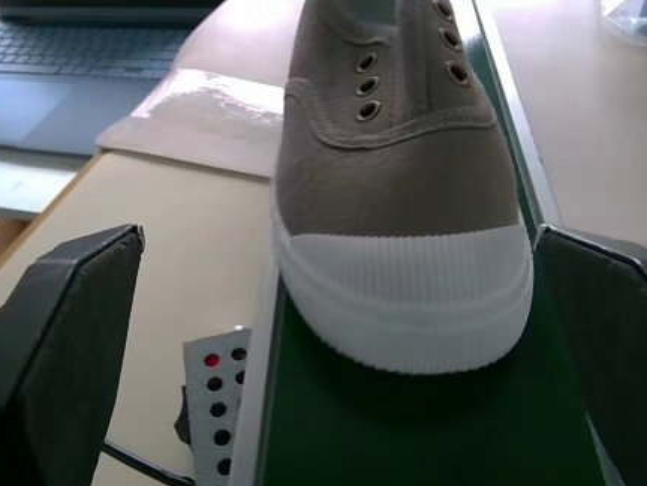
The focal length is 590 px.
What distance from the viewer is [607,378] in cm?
8.5

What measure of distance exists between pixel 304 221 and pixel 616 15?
373mm

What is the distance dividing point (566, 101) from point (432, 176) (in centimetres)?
27.3

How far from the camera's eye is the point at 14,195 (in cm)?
45.4

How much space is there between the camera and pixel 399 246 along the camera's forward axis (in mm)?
125

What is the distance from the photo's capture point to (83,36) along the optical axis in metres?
0.647

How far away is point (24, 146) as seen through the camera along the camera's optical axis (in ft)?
1.618

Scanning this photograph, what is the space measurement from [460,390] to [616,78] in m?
0.319

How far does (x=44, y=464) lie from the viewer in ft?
0.207

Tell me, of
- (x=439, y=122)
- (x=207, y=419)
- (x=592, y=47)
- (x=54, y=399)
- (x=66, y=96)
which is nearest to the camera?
(x=54, y=399)

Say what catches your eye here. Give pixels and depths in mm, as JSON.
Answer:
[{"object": "grey shoe", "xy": [391, 155], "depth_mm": 128}]

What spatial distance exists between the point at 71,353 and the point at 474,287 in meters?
0.083

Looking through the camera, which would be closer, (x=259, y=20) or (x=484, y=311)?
(x=484, y=311)

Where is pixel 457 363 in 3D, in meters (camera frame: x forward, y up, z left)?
(0.128, -0.026, -0.028)

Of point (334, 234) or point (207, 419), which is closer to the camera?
point (334, 234)

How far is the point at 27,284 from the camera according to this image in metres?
0.074

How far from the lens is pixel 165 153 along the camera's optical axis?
1.115ft

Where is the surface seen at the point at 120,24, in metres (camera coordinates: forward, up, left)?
(0.662, 0.255, 0.237)
